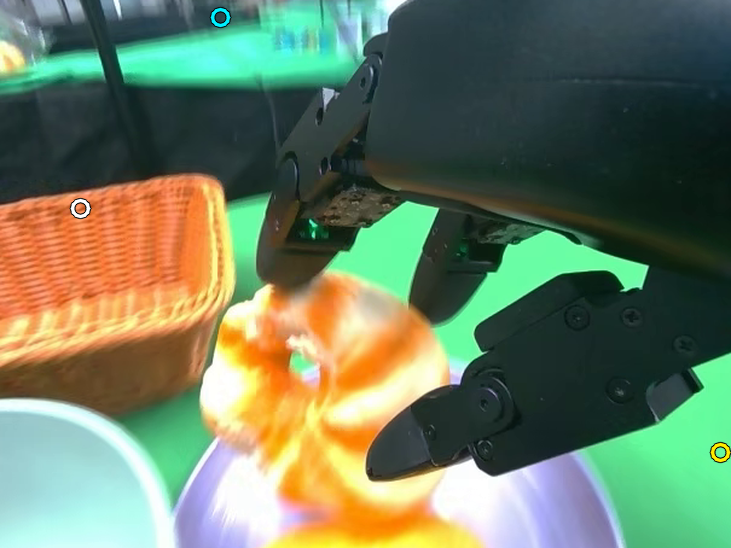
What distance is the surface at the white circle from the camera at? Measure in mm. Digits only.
359
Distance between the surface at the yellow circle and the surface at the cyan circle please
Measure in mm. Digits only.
1248
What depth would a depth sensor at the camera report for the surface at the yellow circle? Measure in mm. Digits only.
244
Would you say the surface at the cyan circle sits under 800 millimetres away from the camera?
no
